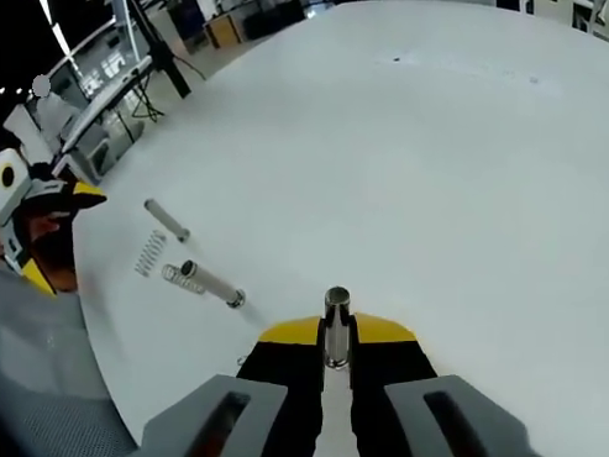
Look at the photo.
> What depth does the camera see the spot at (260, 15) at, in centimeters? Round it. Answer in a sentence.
Seen from the camera, the spot at (260, 15) lies at a depth of 331 cm.
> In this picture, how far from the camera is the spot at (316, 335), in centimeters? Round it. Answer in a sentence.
From where the picture was taken, the spot at (316, 335) is about 9 cm away.
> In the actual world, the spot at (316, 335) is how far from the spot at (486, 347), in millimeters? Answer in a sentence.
From the spot at (316, 335) to the spot at (486, 347) it is 109 mm.
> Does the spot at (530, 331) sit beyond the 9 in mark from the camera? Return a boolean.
False
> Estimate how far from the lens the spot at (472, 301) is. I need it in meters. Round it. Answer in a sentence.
The distance from the camera to the spot at (472, 301) is 0.14 m.
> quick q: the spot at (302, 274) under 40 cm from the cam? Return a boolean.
True
